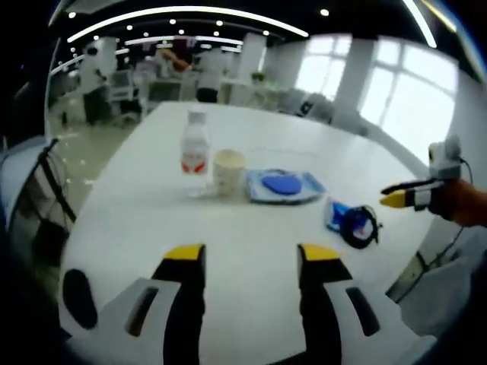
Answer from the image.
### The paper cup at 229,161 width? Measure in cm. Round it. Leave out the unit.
6

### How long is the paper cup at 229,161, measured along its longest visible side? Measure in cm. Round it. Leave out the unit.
10

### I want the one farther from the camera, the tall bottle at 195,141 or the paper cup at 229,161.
paper cup

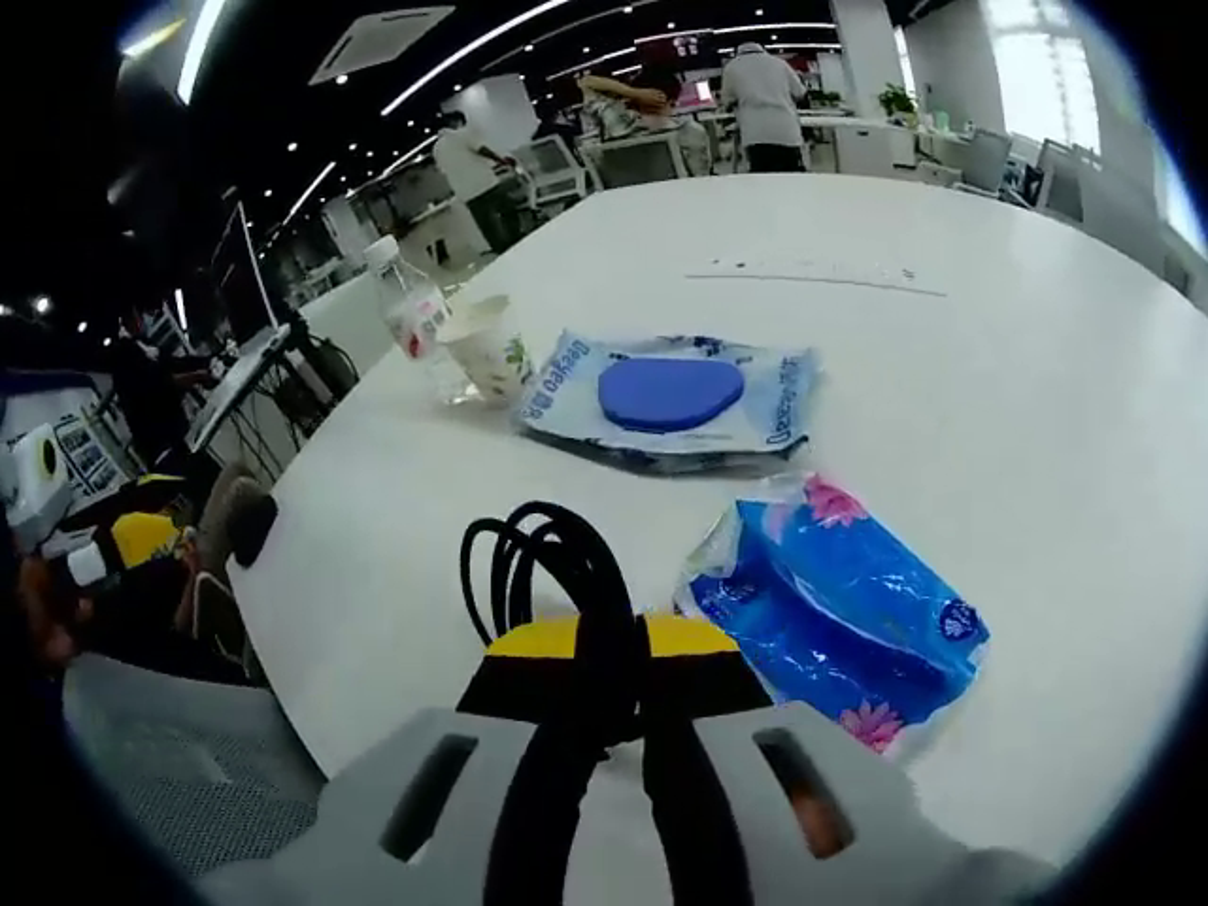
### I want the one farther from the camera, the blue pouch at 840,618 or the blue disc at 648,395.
blue disc

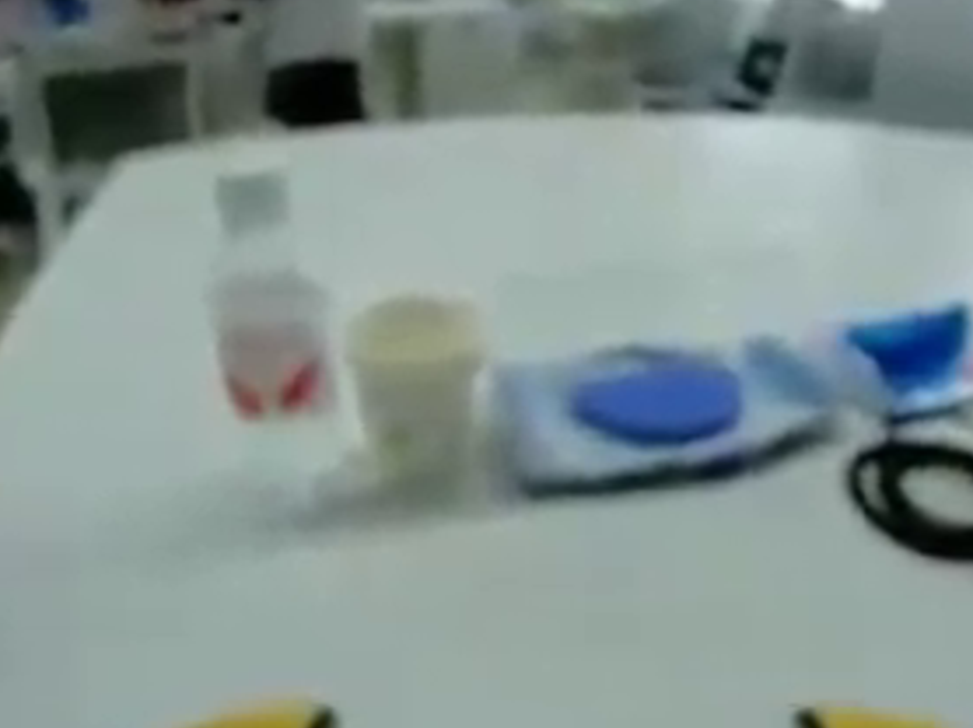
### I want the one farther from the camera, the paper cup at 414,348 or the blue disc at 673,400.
blue disc

